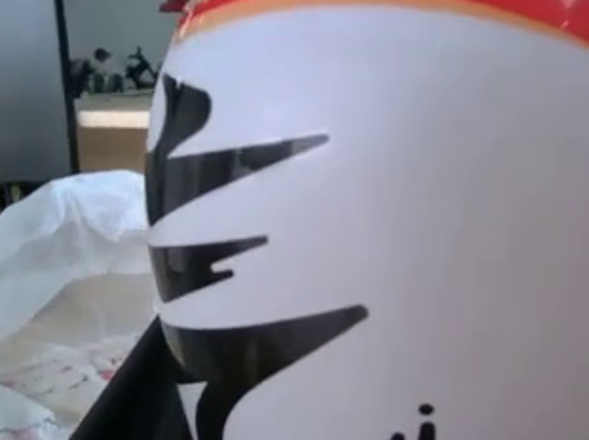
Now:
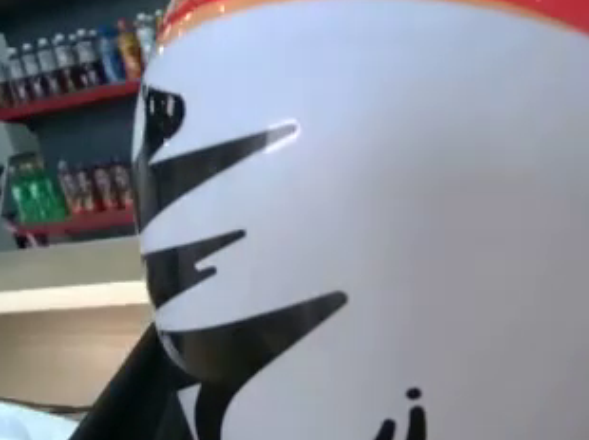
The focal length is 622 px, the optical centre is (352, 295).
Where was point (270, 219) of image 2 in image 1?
moved
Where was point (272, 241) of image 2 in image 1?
moved
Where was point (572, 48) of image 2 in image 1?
moved
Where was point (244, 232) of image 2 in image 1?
moved
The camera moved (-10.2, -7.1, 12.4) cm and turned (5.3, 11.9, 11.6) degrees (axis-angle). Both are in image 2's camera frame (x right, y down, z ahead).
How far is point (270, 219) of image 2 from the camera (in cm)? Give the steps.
Match in image 1: it moved, so can't triangulate
Estimated depth ≈ 6.1 cm
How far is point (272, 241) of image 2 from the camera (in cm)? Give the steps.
Match in image 1: it moved, so can't triangulate
Estimated depth ≈ 6.2 cm
